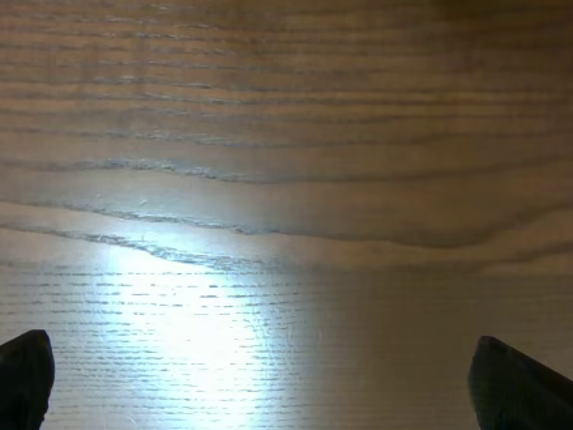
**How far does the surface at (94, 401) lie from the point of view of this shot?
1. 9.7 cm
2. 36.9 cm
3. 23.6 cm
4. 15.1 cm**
3

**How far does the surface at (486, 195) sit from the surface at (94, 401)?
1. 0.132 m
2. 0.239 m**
2

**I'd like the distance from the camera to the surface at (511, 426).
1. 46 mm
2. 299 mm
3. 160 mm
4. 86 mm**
4

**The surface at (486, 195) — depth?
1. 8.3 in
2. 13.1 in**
1

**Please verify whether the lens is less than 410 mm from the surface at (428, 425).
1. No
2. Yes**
2

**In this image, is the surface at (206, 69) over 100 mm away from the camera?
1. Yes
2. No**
1

